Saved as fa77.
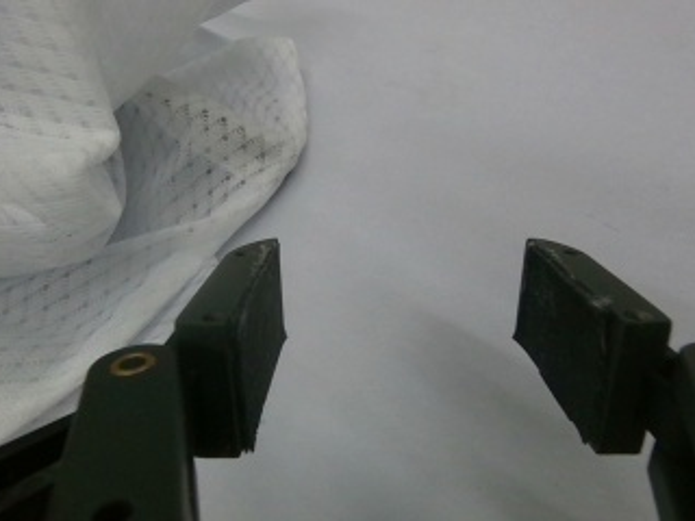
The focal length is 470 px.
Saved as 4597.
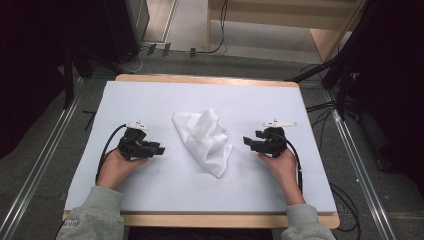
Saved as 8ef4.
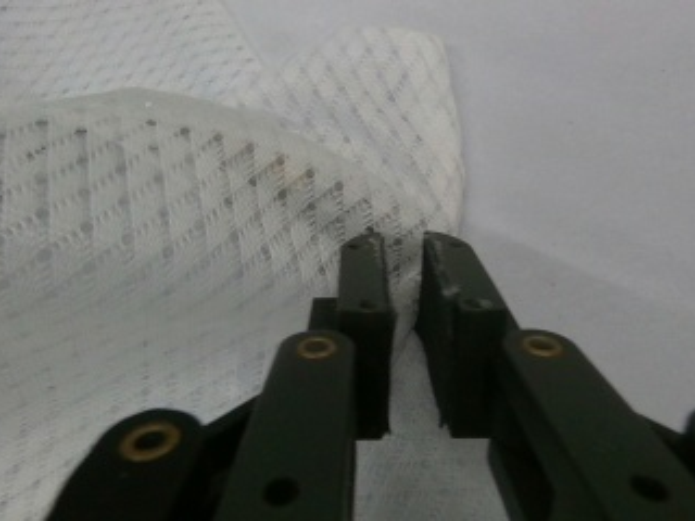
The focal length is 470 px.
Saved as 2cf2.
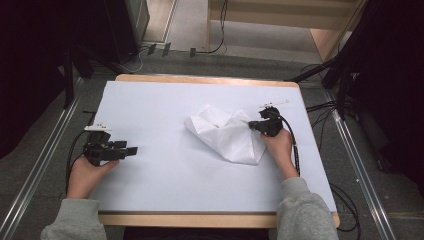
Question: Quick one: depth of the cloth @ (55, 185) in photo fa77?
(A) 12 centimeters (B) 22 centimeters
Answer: A

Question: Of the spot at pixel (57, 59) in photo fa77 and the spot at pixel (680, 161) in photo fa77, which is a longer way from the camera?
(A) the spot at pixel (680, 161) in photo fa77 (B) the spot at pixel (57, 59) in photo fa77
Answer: A

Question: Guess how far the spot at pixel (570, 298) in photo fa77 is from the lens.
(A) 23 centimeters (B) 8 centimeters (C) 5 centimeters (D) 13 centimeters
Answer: B

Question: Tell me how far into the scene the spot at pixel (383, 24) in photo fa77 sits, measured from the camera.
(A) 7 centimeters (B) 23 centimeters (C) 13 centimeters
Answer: B

